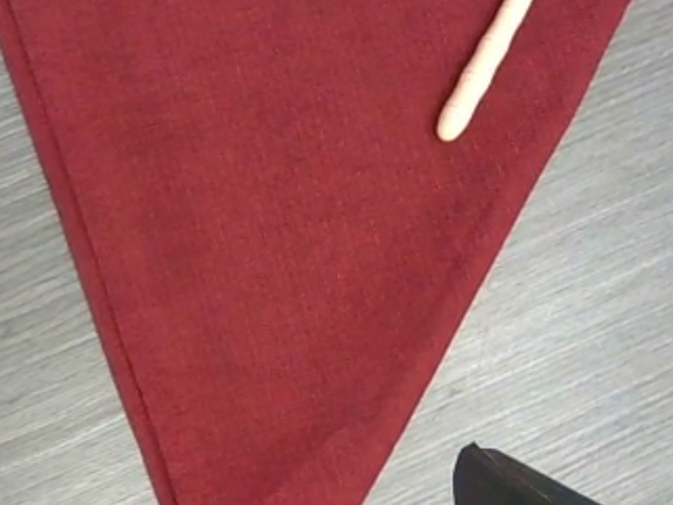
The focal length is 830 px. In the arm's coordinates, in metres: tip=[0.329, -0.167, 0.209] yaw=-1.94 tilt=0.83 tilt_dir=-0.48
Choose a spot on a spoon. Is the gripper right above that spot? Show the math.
Spoon: at (470, 93)
Spot straight below the gripper: (164, 378)
Gap right in the image ≈ 0.125 m
Gap up in the image ≈ 0.118 m
Image right, in the arm's axes = (cos(yaw), sin(yaw)) = (cos(-1.94), sin(-1.94)) = (-0.361, -0.933)
Image up, in the arm's axes = (-sin(yaw), cos(yaw)) = (0.933, -0.361)
Move = gap right × image right + gap up × image up = 0.125 × (-0.361, -0.933) + 0.118 × (0.933, -0.361) = (0.065, -0.159) m
Goal = tip + move = (0.329, -0.167) + (0.065, -0.159) = (0.394, -0.326) m
Distance to move = √(0.065² + (-0.159)²) = 0.172 m
Lined up (within 0.02 m)? 0.172 ≥ 0.02, so no
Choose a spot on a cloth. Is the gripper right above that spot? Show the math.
Cloth: at (237, 32)
Spot straight below the gripper: (164, 378)
Gap right in the image ≈ 0.029 m
Gap up in the image ≈ 0.140 m
Image right, in the arm's axes = (cos(yaw), sin(yaw)) = (cos(-1.94), sin(-1.94)) = (-0.361, -0.933)
Image up, in the arm's axes = (-sin(yaw), cos(yaw)) = (0.933, -0.361)
Move = gap right × image right + gap up × image up = 0.029 × (-0.361, -0.933) + 0.140 × (0.933, -0.361) = (0.120, -0.078) m
Goal = tip + move = (0.329, -0.167) + (0.120, -0.078) = (0.449, -0.245) m
Distance to move = √(0.120² + (-0.078)²) = 0.143 m
Lined up (within 0.02 m)? 0.143 ≥ 0.02, so no
